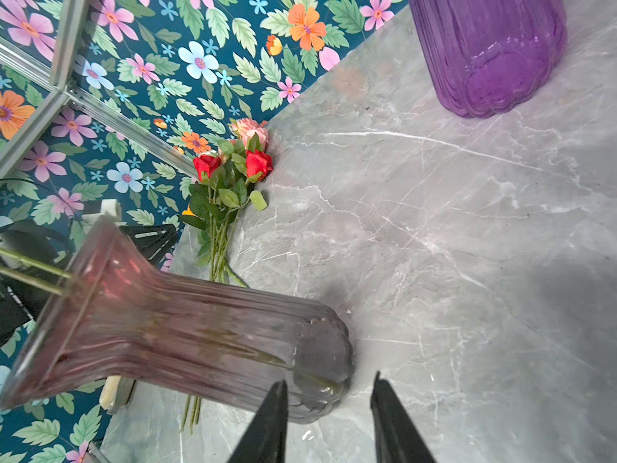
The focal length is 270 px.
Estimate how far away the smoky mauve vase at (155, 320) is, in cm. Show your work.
Physical span ≈ 20.7 cm
Endpoints: (40, 315), (346, 329)
Span in pixels = sqrt((346 - 40)^2 + (329 - 315)^2) = 306 px
Distance from the camera = focal length * physical span / span in pixels = 270 * 20.7 / 306 = 18.3 cm
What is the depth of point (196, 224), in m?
0.54
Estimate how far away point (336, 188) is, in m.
0.38
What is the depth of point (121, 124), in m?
0.77
